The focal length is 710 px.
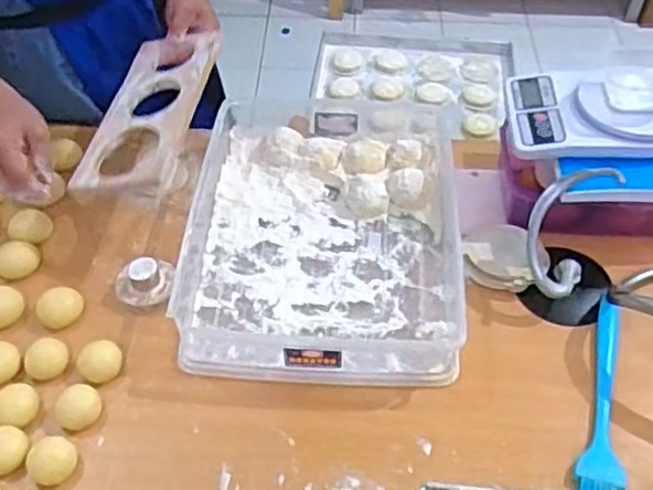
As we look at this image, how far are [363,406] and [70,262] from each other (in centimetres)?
36.3

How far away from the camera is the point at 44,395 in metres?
0.68

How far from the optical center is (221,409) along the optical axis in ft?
2.19

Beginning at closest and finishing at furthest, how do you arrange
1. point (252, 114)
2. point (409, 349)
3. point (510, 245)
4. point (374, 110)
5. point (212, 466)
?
point (212, 466) < point (409, 349) < point (510, 245) < point (374, 110) < point (252, 114)

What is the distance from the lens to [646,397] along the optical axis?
26.44 inches

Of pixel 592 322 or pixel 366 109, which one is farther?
pixel 366 109

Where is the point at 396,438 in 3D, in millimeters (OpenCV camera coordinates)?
(64, 177, 653)

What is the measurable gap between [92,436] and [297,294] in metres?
0.24

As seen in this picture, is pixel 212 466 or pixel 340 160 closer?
pixel 212 466

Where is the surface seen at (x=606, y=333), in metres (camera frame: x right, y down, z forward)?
(0.282, 0.090, 0.719)

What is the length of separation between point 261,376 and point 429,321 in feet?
0.59

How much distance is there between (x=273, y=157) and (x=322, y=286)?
19.5 centimetres

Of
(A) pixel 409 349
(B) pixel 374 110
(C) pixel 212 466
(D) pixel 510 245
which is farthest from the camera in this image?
(B) pixel 374 110

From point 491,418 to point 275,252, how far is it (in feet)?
0.94

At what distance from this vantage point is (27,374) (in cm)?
68.8

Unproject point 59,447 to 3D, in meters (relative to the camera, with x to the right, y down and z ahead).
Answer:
(-0.235, 0.178, 0.626)

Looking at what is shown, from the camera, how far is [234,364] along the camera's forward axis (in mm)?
696

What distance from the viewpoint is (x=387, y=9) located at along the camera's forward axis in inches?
92.39

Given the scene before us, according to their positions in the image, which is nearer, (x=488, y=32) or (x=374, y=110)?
(x=374, y=110)

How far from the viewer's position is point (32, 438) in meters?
0.64

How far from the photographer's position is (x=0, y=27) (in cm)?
84.8

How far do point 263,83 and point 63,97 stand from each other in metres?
1.30

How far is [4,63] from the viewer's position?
848mm
